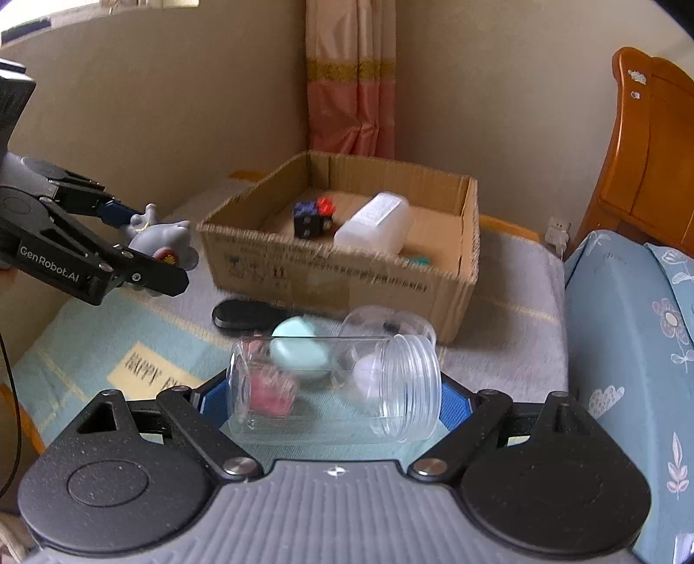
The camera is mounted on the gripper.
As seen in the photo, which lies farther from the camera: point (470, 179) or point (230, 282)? The more distant is point (470, 179).
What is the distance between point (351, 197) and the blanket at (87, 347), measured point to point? My estimate is 40.1 cm.
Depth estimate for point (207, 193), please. Close to 49.7 cm.
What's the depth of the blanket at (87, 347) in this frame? Approximately 26.3 cm.
